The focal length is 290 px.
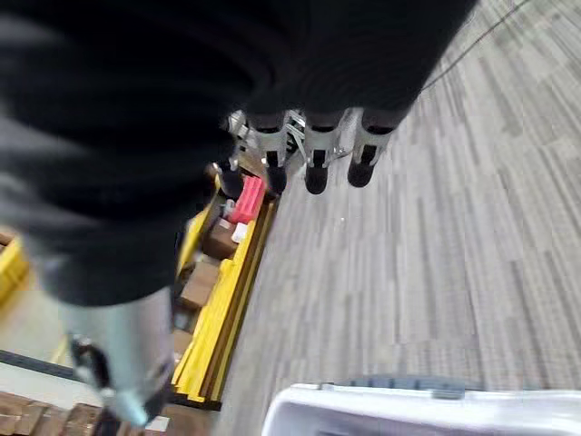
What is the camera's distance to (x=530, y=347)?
61.4 cm

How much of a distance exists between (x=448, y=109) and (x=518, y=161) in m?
0.47

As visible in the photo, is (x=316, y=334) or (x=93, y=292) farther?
(x=316, y=334)

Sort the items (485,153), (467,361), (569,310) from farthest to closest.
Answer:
1. (485,153)
2. (467,361)
3. (569,310)

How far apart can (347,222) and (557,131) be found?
83.7 cm

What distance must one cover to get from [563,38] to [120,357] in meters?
1.35

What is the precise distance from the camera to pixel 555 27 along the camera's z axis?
88.7 centimetres

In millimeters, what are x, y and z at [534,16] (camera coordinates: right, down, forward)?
(908, -760, 978)

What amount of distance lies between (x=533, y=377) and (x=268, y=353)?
3.871ft

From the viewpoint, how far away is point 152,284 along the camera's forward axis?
0.229ft

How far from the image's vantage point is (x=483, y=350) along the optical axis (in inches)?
27.25

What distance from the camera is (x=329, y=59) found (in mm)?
61

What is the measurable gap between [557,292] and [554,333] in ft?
0.30

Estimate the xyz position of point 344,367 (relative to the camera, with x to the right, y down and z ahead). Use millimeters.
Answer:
(250, 485, 1044)

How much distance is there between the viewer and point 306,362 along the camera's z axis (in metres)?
1.25

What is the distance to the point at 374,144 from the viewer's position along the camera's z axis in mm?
135

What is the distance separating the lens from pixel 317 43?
56mm

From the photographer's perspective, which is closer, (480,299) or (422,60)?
(422,60)

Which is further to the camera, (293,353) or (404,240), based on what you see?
(293,353)

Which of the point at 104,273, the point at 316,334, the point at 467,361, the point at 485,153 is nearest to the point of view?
the point at 104,273

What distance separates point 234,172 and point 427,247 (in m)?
0.94

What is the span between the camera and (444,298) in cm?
84.2

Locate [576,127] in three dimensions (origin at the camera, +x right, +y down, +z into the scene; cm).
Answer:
(77.6, -27.3, 72.7)
